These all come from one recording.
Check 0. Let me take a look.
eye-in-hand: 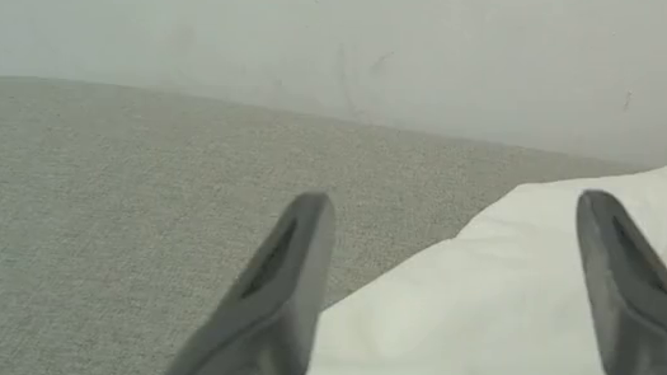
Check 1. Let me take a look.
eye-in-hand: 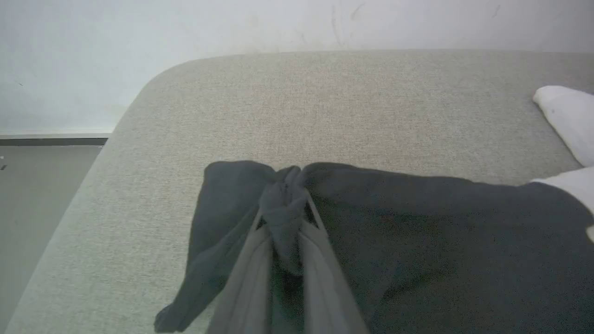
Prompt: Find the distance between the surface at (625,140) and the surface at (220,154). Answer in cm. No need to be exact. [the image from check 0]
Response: The direct distance between the surface at (625,140) and the surface at (220,154) works out to 38 centimeters.

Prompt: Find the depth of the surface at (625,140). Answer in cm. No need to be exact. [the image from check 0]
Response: The distance between the camera and the surface at (625,140) comes out to 55 centimeters.

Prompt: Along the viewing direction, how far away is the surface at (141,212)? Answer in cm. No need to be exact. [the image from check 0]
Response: The distance from the camera to the surface at (141,212) is 34 centimeters.

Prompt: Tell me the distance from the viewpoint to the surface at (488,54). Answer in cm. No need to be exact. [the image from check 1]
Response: In camera coordinates, the surface at (488,54) has a depth of 30 centimeters.

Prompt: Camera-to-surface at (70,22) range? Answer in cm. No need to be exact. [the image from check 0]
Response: The surface at (70,22) sits 61 centimeters from the camera.

